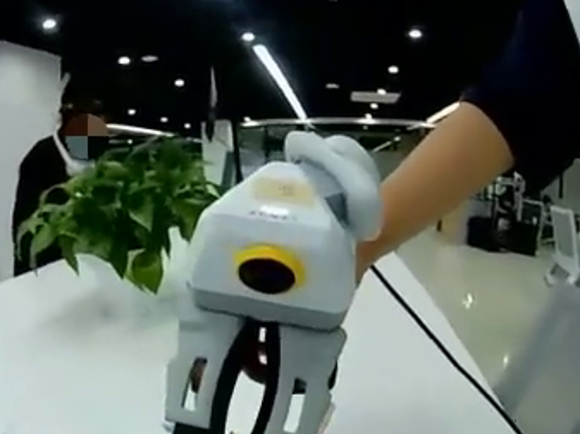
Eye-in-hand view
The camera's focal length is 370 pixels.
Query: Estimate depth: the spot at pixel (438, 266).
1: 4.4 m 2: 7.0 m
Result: 1
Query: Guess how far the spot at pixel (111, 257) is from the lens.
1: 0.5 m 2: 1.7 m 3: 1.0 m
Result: 1
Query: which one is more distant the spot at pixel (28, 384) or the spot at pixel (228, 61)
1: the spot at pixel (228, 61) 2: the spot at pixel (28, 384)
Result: 1
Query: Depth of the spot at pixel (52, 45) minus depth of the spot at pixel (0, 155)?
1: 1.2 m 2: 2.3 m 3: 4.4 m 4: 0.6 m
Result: 4
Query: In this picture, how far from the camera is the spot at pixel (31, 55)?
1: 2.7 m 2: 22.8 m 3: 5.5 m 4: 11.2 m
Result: 1
